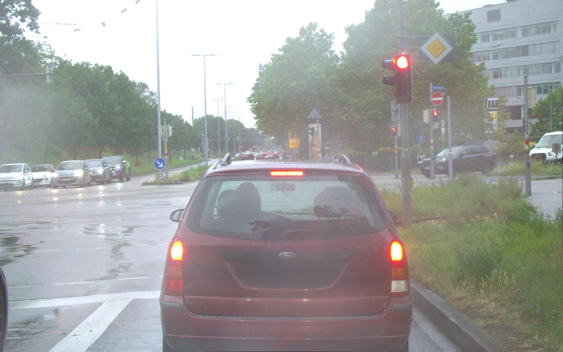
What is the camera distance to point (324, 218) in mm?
6131

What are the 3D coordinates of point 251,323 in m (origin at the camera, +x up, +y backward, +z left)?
(-0.91, -6.11, 0.17)

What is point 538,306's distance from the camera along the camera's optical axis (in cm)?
828

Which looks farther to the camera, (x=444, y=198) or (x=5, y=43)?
(x=5, y=43)

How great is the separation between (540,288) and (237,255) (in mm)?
3950

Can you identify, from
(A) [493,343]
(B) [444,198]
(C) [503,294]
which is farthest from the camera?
(B) [444,198]

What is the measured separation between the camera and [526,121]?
7.13 m

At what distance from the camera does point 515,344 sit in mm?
7485

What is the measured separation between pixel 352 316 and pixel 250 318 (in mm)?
619

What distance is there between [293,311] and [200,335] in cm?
57

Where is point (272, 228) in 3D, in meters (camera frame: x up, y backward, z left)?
(-0.34, -6.15, 0.04)

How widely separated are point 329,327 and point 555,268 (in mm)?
4887

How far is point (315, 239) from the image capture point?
606cm

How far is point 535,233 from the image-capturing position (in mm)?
13249

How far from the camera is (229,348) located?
605cm

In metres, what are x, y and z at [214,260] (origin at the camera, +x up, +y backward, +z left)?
(-0.53, -6.09, 0.39)

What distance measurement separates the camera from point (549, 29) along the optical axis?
709 cm

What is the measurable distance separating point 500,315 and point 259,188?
3415mm

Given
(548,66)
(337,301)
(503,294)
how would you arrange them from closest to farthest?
1. (337,301)
2. (548,66)
3. (503,294)

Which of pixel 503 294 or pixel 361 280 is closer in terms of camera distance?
pixel 361 280

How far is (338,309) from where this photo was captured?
606 centimetres

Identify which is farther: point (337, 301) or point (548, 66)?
point (548, 66)

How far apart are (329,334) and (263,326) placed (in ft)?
1.33
